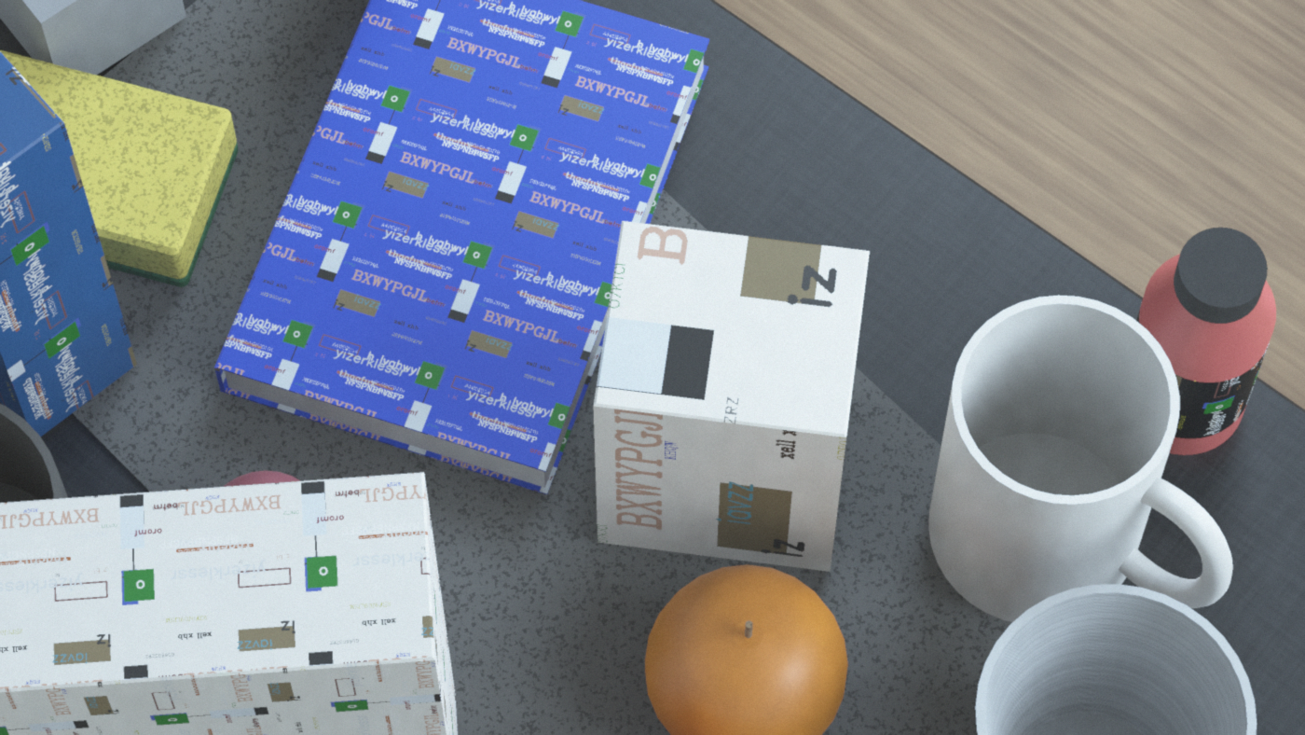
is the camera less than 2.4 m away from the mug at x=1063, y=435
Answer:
yes
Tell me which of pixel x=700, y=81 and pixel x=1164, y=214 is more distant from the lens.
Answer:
pixel x=1164, y=214
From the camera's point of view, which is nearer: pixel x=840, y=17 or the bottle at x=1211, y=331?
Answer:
the bottle at x=1211, y=331
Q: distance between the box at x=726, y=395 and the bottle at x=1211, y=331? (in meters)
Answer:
roughly 0.17 m
